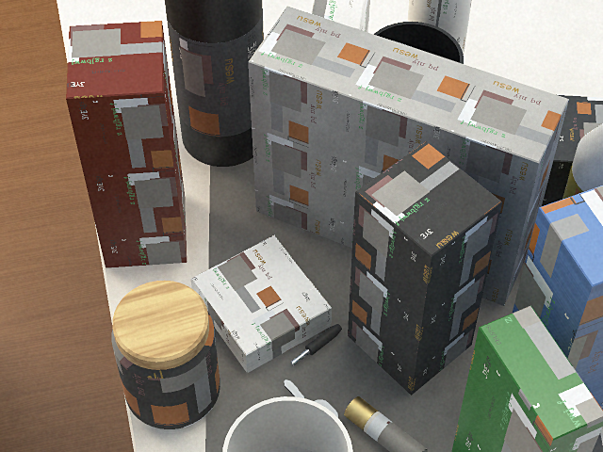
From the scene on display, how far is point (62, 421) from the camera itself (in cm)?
160.6

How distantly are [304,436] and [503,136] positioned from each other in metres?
0.256

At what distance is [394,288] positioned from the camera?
836 millimetres

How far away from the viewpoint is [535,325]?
72.6cm

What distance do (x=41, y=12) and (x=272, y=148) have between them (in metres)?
1.242

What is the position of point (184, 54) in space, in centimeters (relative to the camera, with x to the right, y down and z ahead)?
(-9.2, -13.5, 95.1)

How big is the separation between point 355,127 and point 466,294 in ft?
0.474

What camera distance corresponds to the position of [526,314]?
73.1 cm

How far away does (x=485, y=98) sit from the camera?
85.4 cm

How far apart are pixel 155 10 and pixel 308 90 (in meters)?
0.348

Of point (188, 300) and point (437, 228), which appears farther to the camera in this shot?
point (188, 300)

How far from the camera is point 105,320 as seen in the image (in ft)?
5.577

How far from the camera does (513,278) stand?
954mm

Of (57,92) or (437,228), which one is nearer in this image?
(437,228)

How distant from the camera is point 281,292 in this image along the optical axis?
0.939 m

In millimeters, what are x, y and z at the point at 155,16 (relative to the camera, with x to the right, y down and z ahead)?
(-140, -202, 1162)

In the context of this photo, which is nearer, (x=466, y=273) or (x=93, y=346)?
(x=466, y=273)

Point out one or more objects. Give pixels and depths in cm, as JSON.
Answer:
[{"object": "box", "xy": [385, 109], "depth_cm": 84.8}]
